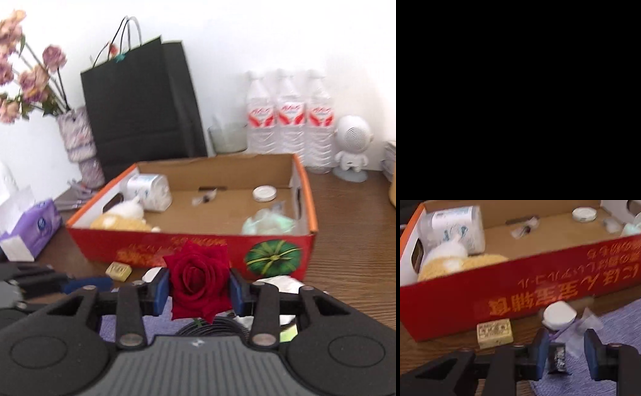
Q1. Is the lilac woven cloth pouch at column 625, row 323 more than 10 cm from where the picture was taken? True or false?
A1. true

Q2. I need to know which is nearer the camera, the spot at pixel column 458, row 287 or the spot at pixel column 447, row 204.
A2. the spot at pixel column 458, row 287

Q3. For the spot at pixel column 540, row 262 and the spot at pixel column 509, row 356, whose distance to the camera is larger?
A3. the spot at pixel column 540, row 262

Q4. Could you estimate how far the spot at pixel column 505, row 379 is from the camera (cm)?
A4. 7.6 cm

Q5. Would the spot at pixel column 464, row 300 be more than 10 cm from the camera in this shot? True or false?
A5. true

